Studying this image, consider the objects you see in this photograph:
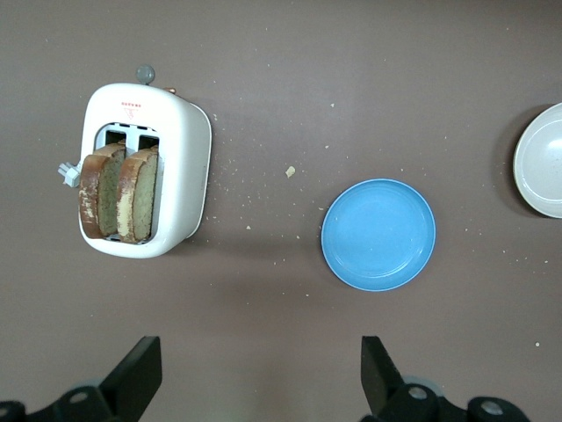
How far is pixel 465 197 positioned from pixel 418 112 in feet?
0.562

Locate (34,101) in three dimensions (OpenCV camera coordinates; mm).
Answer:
(-417, -189, 564)

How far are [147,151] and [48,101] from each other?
0.302m

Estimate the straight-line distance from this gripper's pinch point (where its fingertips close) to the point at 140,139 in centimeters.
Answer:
34.8

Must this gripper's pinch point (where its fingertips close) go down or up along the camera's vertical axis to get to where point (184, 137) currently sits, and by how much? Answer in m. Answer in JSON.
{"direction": "up", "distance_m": 0.160}

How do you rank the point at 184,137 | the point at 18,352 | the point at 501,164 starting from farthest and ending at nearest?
the point at 18,352, the point at 501,164, the point at 184,137

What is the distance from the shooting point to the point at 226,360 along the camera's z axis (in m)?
0.642

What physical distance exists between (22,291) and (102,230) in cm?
37.4

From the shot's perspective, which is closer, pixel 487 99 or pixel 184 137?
pixel 184 137

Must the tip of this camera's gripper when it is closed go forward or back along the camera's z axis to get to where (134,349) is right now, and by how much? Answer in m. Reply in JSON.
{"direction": "back", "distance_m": 0.027}

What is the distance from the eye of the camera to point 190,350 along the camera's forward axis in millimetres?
638

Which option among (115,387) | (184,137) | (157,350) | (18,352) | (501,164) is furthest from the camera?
(18,352)

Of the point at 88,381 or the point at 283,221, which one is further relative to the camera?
the point at 88,381

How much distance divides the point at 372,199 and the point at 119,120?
0.406 meters

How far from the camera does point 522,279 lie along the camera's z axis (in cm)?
62.3

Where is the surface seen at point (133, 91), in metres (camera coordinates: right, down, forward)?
(-0.183, -0.149, 0.411)

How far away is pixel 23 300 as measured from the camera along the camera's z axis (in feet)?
2.030

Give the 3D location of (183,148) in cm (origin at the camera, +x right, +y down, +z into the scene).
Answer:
(-12.7, -8.5, 43.2)

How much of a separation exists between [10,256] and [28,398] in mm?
281

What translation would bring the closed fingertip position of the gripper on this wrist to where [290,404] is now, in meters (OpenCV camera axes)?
(0.023, 0.307, 0.494)

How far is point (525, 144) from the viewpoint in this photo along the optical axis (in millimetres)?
567

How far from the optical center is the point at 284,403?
0.657 metres

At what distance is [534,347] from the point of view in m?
0.645

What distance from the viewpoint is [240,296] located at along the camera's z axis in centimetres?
62.2

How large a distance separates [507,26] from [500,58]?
4.9cm

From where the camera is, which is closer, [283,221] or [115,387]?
[115,387]

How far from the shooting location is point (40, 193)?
588 mm
